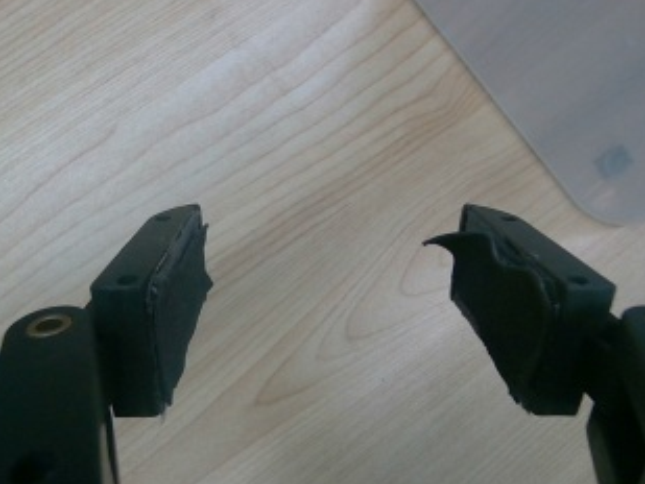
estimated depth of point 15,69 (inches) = 7.3
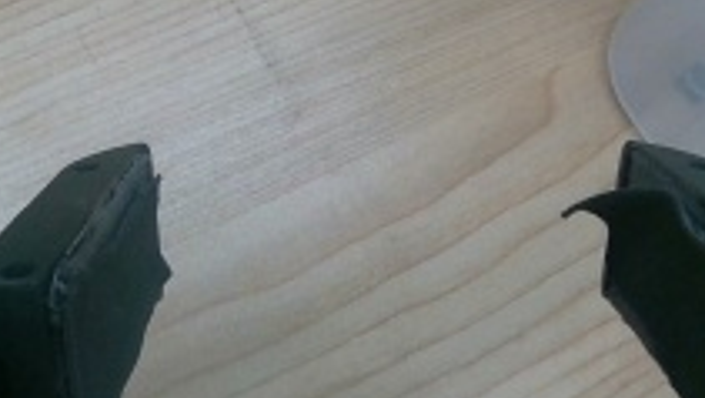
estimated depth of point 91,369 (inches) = 3.1
